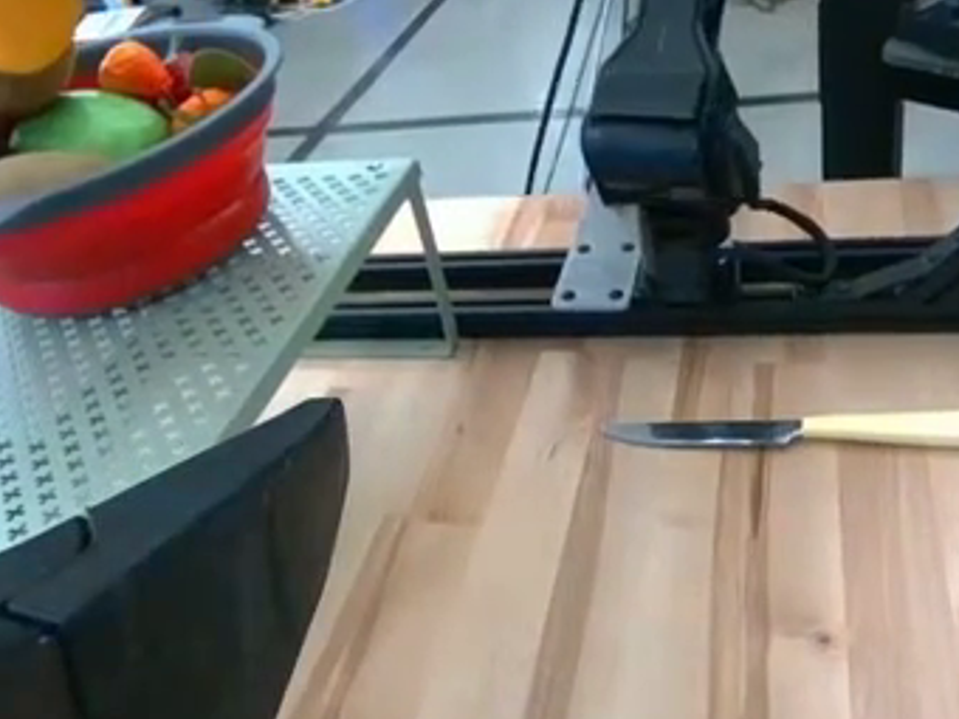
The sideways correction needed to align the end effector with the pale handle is 7 in right.
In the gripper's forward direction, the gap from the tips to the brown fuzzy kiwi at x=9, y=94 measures 12 in.
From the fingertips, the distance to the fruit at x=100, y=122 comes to 16 in.
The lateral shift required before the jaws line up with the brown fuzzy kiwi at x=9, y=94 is 10 in left.
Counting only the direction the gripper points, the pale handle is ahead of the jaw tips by 12 in.
